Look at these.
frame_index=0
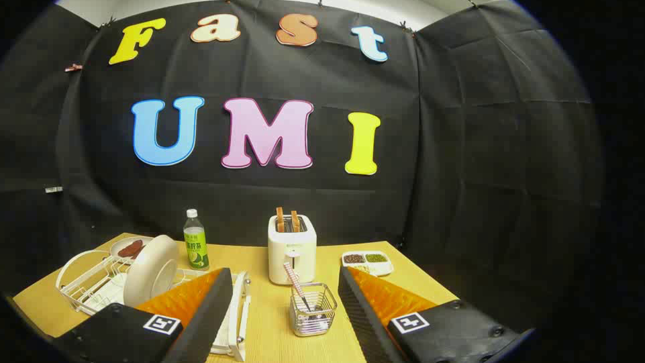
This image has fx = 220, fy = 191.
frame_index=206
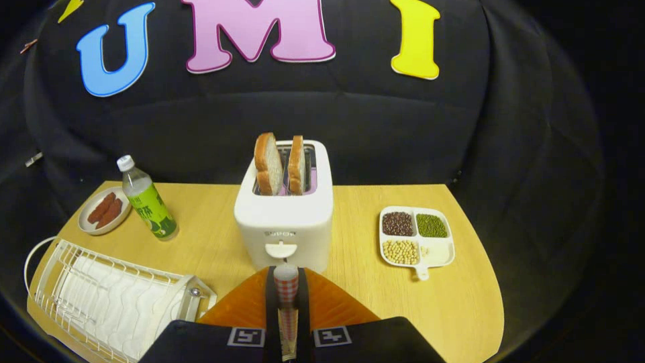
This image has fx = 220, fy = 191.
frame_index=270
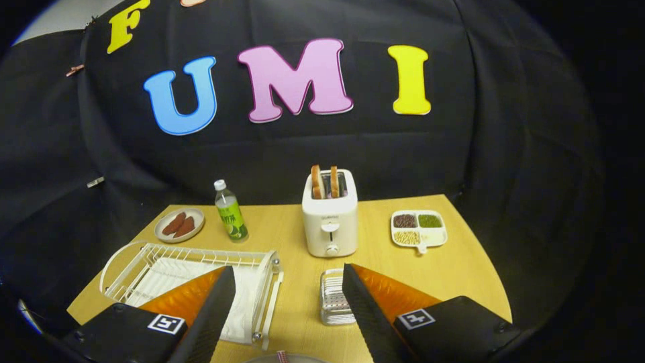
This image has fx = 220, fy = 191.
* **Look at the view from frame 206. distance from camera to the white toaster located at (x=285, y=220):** 23cm.
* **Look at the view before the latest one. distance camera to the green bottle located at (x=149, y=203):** 30cm.
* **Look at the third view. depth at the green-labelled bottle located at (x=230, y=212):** 53cm.
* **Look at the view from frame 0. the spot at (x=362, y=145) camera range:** 92cm.
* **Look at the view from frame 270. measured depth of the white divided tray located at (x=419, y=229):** 54cm.
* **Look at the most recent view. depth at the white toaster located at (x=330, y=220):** 45cm.
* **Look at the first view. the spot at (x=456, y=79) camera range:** 75cm.
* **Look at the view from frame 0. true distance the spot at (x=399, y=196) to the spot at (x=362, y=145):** 33cm.
